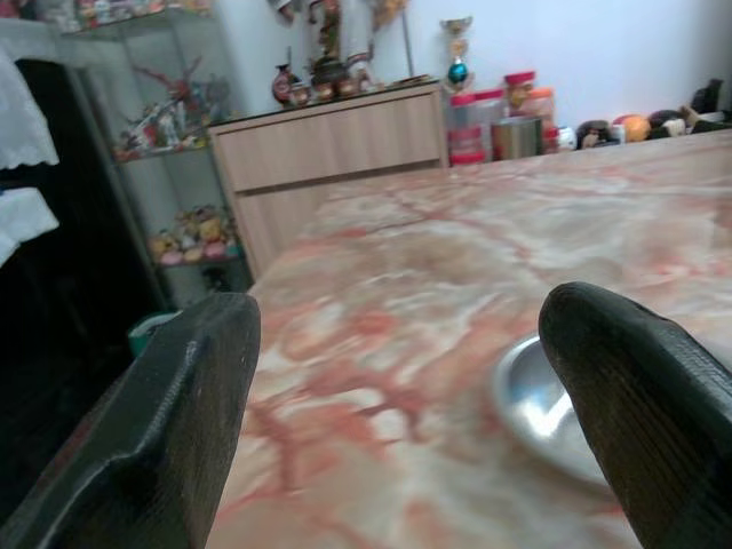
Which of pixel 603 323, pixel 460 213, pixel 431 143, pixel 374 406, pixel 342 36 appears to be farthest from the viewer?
pixel 342 36

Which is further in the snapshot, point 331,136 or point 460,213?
point 331,136

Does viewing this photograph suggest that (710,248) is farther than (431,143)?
No

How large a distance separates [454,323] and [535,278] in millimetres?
106

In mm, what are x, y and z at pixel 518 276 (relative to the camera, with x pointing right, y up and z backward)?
(146, -1, -456)

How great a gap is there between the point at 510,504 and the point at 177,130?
5.096 feet

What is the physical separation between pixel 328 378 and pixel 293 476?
9.5 cm

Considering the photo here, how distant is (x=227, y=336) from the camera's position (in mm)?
80

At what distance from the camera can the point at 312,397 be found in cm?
33.7

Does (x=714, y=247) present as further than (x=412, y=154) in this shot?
No

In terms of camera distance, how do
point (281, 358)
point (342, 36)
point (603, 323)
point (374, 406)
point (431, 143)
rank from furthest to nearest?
point (342, 36) > point (431, 143) > point (281, 358) > point (374, 406) > point (603, 323)

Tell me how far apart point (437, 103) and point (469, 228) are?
1.779 feet

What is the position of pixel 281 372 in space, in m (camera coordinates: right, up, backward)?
(-0.070, -0.077, -0.375)

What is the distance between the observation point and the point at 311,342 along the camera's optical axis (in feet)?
1.343

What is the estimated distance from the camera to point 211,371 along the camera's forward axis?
7.2 cm

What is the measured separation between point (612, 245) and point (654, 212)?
119 mm

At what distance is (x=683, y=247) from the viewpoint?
0.452m

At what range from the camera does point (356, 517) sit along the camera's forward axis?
0.237 m

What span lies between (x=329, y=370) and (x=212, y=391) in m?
0.299

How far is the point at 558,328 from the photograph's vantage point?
0.096m

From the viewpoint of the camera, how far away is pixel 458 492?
240mm

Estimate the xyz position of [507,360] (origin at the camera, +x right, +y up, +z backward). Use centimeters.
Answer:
(7.9, -4.9, -26.8)

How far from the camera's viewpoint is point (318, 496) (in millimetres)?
254
